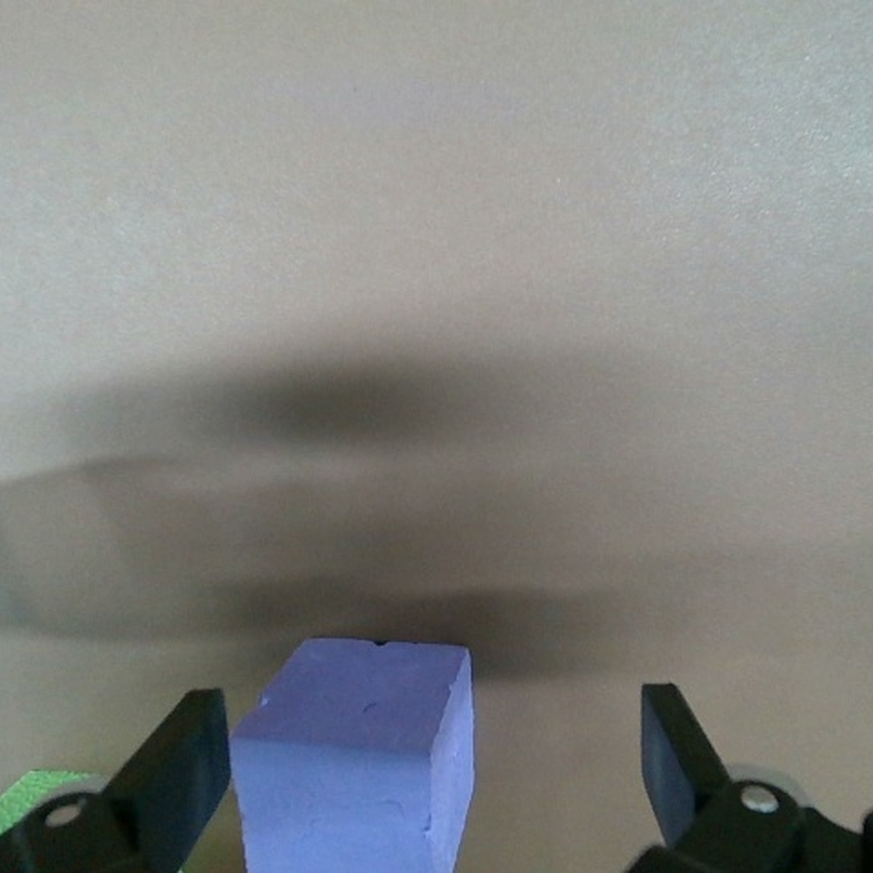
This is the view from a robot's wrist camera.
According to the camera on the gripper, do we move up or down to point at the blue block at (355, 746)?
down

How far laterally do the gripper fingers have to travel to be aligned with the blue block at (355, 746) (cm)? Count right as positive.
-2.4

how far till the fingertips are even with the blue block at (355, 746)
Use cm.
2.8

